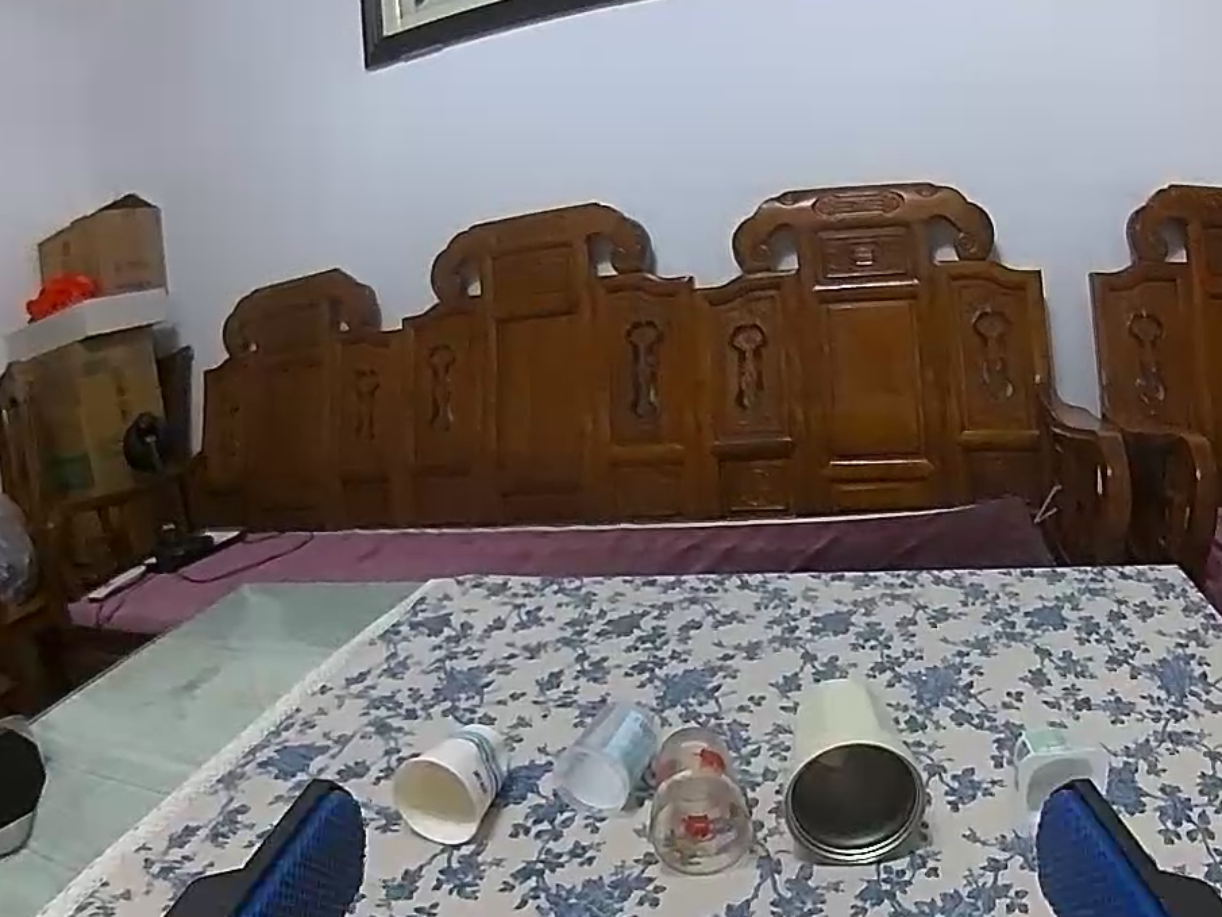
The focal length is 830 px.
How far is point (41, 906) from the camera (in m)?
0.471
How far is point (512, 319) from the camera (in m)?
1.755
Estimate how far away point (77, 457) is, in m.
1.691
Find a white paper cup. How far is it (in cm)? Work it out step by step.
Location: (446, 785)
Edges: (433, 747), (480, 825)
Size in the image = √((480 - 433)² + (825 - 747)²) = 91 px
True size ≈ 6.4 cm
Depth = focal length × true size / size in the image = 830 × 6.4 / 91 = 58.4 cm
